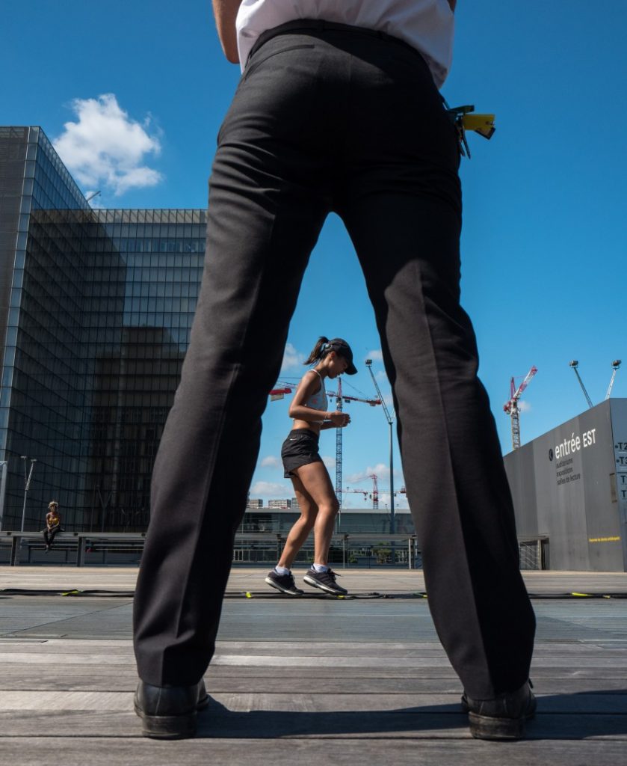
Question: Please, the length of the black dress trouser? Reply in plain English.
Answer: From one end to the other, the black dress trouser is roughly 3.5 ft.

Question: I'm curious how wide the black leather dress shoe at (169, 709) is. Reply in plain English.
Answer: The breadth of the black leather dress shoe at (169, 709) is about 0.3 ft.

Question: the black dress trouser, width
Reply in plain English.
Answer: The estimated width of the black dress trouser is 1.5 ft.

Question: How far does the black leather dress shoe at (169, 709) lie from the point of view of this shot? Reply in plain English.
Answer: The picture puts the black leather dress shoe at (169, 709) at a depth of 5.2 ft.

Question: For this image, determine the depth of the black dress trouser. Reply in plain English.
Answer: The depth of the black dress trouser is 5.5 ft.

